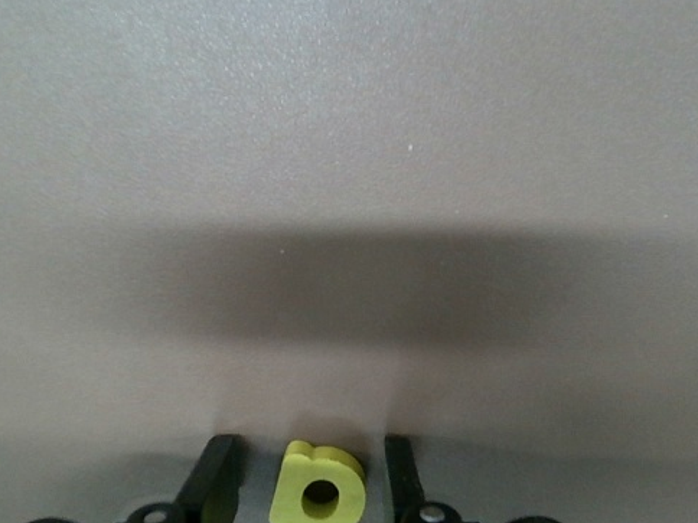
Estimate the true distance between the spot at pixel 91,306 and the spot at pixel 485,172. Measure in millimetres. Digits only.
109
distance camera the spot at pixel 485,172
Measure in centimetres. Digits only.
14.2
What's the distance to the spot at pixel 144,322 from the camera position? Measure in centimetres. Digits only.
14.8
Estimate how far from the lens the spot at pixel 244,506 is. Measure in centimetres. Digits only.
16.0
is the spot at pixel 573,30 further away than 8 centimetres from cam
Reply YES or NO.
YES
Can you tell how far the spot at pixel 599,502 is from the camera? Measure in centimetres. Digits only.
16.3
